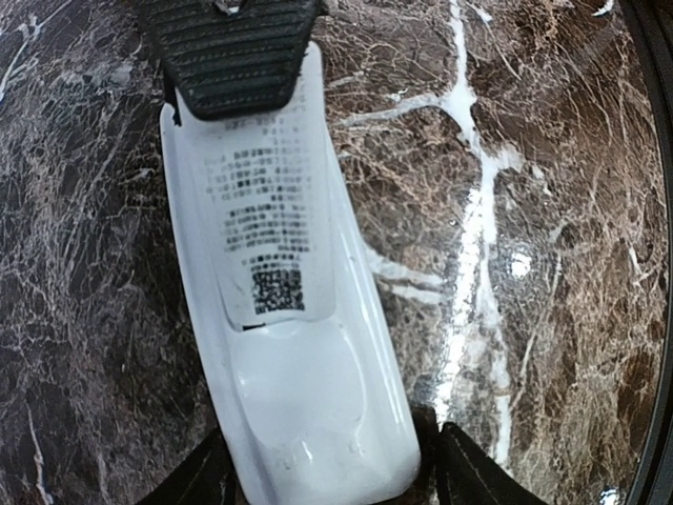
Query: Tell me the gap between the fingertips and the QR-code label near (277,288). Use centimetres.
Result: Roughly 5.3 centimeters.
